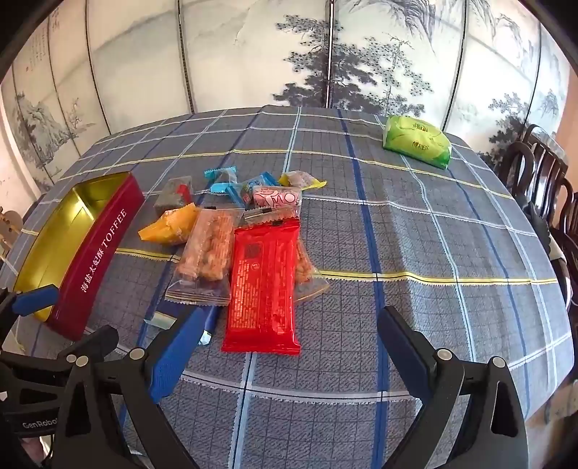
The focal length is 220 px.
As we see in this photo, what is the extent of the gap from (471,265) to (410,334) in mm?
213

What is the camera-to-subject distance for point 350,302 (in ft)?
0.605

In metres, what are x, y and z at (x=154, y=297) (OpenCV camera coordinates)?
(-0.131, 0.051, 0.183)

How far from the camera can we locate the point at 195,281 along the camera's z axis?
16.7 centimetres

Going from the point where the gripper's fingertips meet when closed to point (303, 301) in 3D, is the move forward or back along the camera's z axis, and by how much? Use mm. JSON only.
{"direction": "forward", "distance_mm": 55}

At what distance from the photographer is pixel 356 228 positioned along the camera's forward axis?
0.780 feet

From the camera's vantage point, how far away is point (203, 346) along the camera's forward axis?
15.8 cm

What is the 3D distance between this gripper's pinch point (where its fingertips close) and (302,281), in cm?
5.5

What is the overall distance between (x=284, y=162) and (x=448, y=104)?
2.542 feet

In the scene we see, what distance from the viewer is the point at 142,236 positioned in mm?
190

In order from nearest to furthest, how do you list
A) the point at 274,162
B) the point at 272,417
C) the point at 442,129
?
the point at 272,417 → the point at 274,162 → the point at 442,129

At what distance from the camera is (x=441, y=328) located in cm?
16.2

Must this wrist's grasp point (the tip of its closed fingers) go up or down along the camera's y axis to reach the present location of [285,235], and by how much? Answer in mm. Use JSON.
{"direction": "up", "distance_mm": 45}

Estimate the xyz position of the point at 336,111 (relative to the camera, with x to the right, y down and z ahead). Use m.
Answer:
(0.123, -0.353, 0.502)

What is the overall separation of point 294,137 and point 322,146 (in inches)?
2.40

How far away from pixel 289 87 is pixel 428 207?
23.44 inches

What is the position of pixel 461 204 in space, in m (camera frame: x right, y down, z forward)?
(0.272, -0.064, 0.273)

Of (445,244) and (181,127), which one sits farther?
(181,127)

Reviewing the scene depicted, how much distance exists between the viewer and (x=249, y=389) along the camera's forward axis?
0.139 meters

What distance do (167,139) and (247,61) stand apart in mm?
384

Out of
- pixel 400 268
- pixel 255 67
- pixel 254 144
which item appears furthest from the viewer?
pixel 255 67

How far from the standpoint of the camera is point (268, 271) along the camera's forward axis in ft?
0.566

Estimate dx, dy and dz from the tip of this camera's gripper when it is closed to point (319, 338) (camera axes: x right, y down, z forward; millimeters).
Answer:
(22, 38, 36)

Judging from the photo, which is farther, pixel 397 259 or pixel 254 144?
pixel 254 144

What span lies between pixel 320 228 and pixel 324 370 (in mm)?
144

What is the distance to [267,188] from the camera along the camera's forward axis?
233 millimetres

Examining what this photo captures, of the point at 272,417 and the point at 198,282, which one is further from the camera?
the point at 198,282
